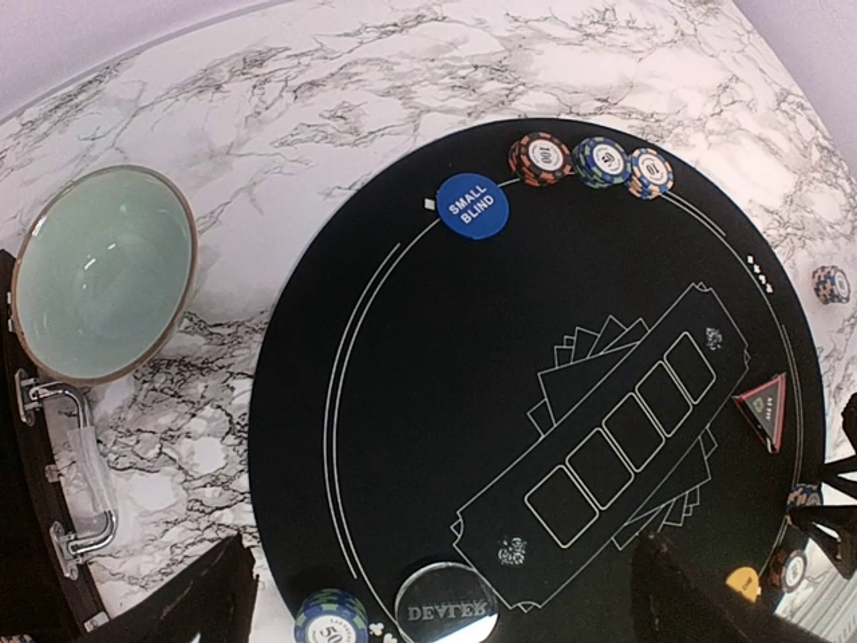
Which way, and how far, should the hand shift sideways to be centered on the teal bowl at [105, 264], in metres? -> Left 0.196 metres
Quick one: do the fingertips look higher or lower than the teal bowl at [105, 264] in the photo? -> Lower
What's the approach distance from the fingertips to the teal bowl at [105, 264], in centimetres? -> Approximately 14.9 centimetres
